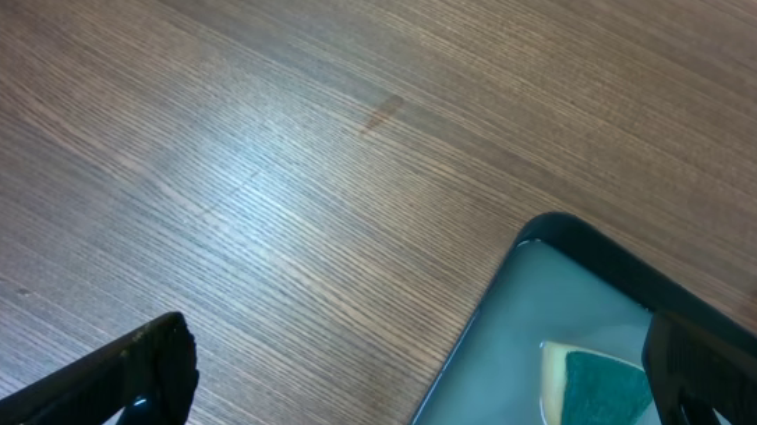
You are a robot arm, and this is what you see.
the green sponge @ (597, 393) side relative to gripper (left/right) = right
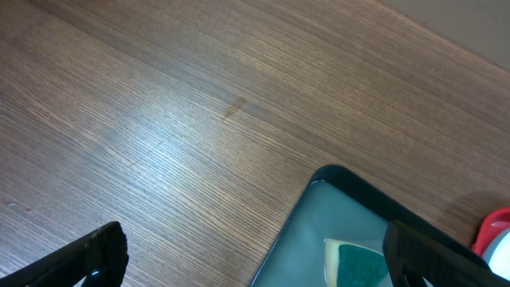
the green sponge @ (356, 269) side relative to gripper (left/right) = right
